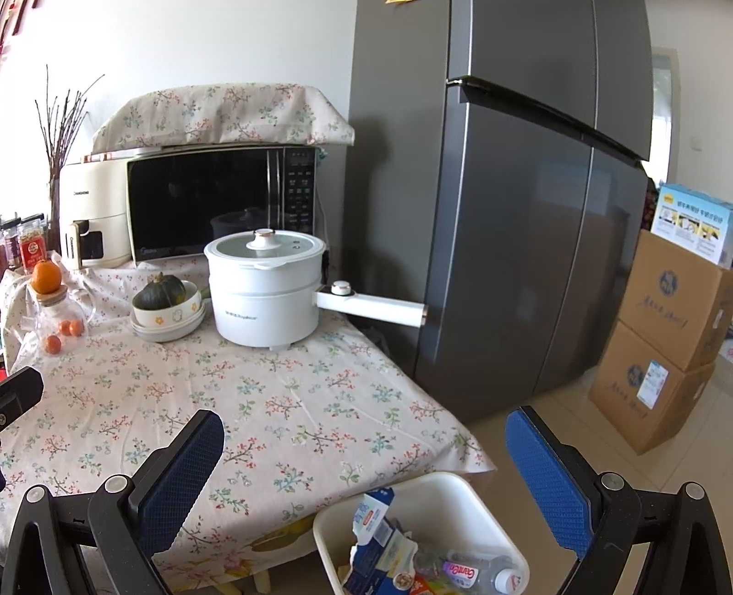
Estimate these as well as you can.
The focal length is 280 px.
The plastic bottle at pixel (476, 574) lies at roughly 26 cm from the camera.
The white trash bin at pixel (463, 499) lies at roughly 40 cm from the camera.
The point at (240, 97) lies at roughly 59 cm from the camera.
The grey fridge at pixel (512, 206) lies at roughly 62 cm from the camera.
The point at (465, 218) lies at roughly 58 cm from the camera.
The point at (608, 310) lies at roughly 103 cm from the camera.
